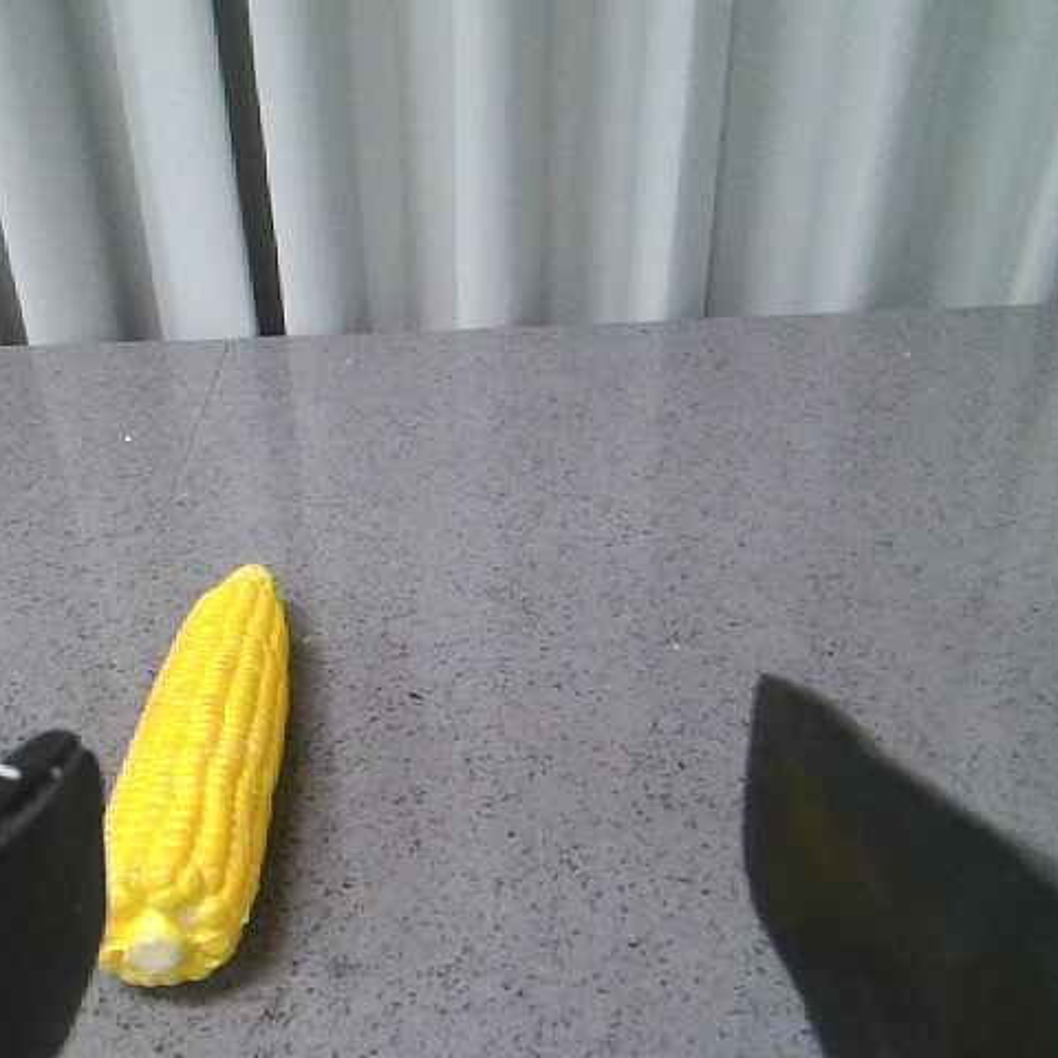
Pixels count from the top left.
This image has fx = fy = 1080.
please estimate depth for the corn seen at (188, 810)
about 30 cm
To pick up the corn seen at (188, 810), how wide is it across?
about 4 cm
